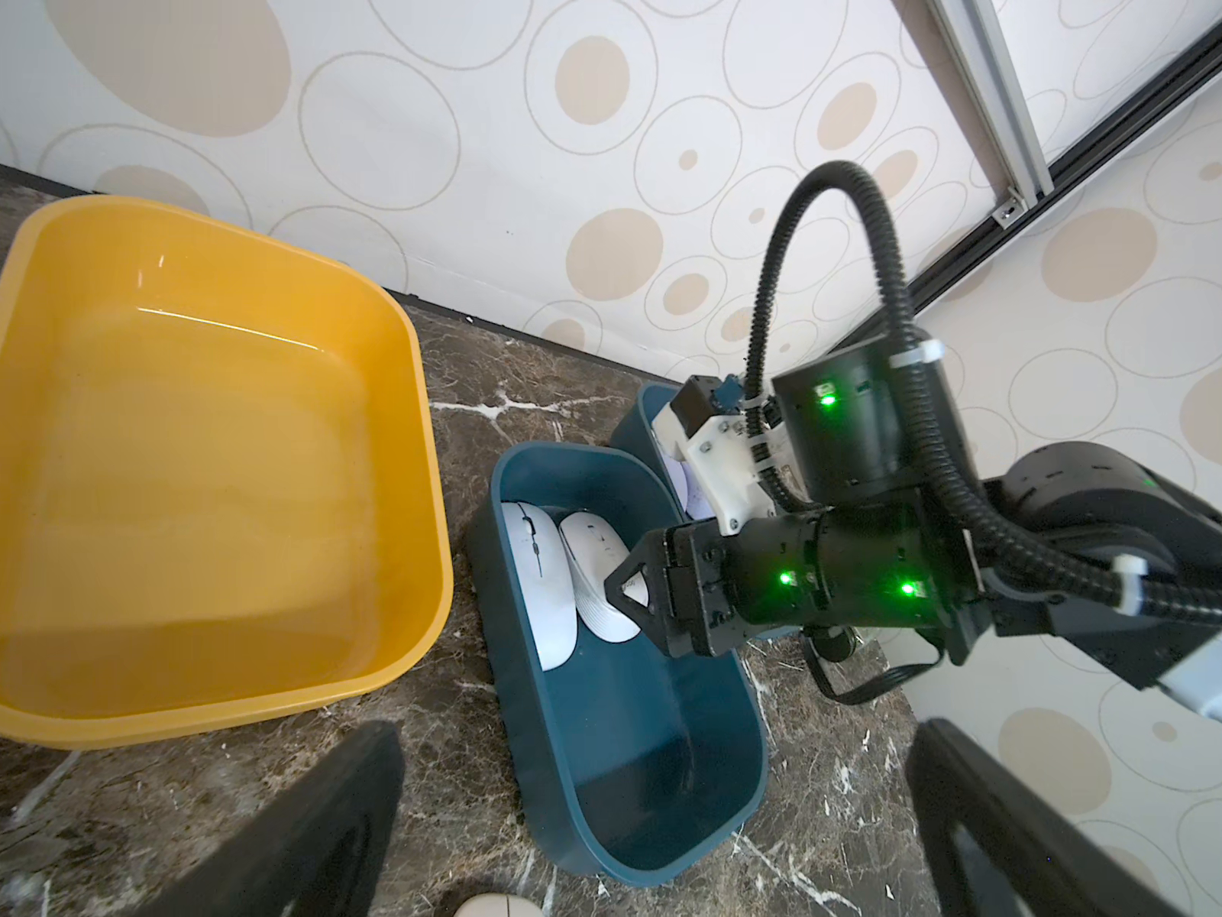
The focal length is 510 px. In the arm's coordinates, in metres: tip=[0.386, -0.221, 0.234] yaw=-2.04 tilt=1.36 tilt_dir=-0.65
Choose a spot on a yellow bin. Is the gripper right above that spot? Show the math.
Yellow bin: at (186, 536)
Spot straight below the gripper: (304, 914)
Error right in the image ≈ -0.112 m
Error up in the image ≈ 0.122 m
Image right, in the arm's axes = (cos(yaw), sin(yaw)) = (cos(-2.04), sin(-2.04)) = (-0.452, -0.892)
Image up, in the arm's axes = (-sin(yaw), cos(yaw)) = (0.892, -0.452)
Move = error right × image right + error up × image up = -0.112 × (-0.452, -0.892) + 0.122 × (0.892, -0.452) = (0.159, 0.045) m
Target = tip + move = (0.386, -0.221) + (0.159, 0.045) = (0.545, -0.176) m
Distance to move = √(0.159² + 0.045²) = 0.165 m
Lined up (within 0.02 m)? 0.165 ≥ 0.02, so no
